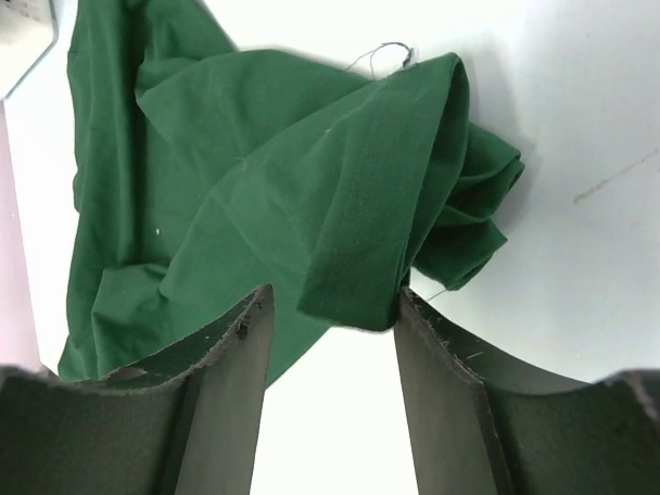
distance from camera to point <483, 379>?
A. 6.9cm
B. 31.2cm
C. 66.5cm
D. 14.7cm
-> A
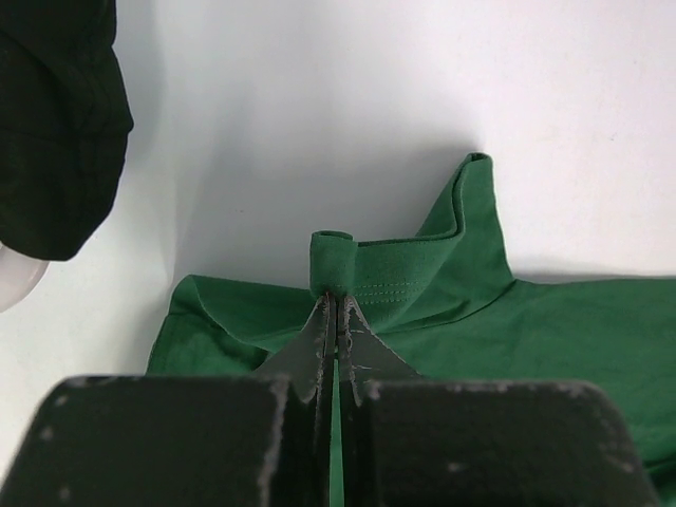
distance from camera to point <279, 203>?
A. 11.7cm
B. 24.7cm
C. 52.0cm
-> B
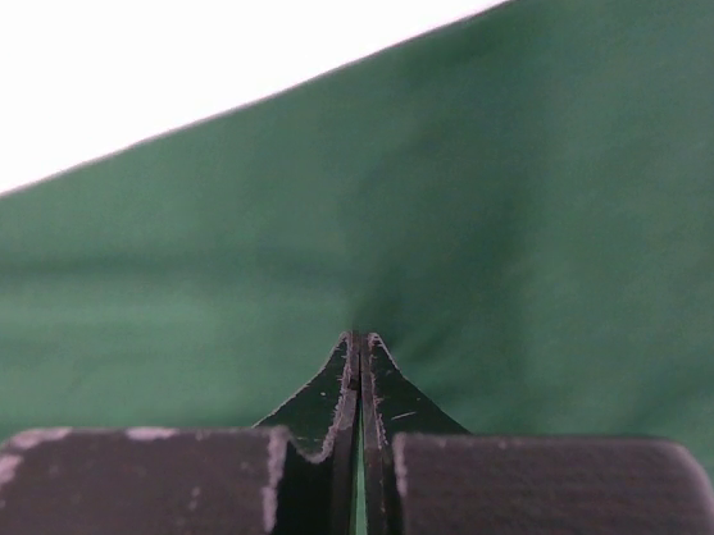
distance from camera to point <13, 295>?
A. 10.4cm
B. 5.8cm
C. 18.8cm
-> C
